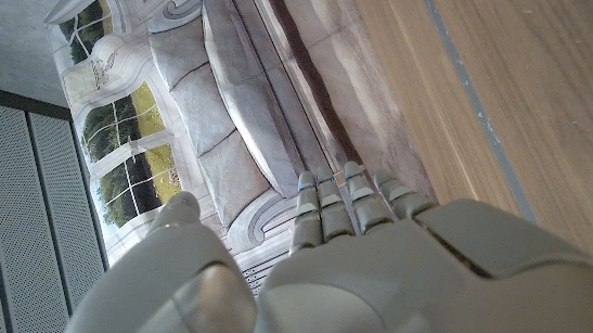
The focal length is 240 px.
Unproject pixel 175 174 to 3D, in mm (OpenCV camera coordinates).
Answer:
(-324, 20, 643)

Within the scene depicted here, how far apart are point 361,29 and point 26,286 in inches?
61.51

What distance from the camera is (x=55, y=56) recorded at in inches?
31.76

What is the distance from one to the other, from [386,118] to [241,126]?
342 millimetres

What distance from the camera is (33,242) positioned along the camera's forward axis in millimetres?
1066

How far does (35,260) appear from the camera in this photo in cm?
104.9

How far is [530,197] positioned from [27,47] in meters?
1.689

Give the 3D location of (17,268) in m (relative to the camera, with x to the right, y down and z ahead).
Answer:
(-1.173, 0.396, 0.996)

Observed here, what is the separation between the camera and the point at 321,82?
59.0 centimetres

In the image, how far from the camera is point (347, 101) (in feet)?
1.879

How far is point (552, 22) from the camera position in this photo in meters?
0.170

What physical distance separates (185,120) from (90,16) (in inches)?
20.07

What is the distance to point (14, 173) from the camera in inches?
43.21

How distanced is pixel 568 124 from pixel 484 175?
0.142m

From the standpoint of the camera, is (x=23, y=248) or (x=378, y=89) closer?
(x=378, y=89)

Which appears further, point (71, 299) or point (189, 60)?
point (71, 299)

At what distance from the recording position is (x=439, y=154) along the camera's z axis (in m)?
0.429

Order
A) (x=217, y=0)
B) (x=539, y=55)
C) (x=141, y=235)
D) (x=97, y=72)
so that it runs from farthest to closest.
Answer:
1. (x=97, y=72)
2. (x=217, y=0)
3. (x=141, y=235)
4. (x=539, y=55)

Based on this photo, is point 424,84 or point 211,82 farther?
point 211,82

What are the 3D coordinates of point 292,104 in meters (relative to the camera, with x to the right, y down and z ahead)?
(-0.010, -0.134, 0.584)

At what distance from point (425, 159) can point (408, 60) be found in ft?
0.632

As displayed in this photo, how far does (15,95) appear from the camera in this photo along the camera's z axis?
4.003 feet

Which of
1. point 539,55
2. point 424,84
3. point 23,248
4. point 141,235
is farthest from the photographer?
point 23,248
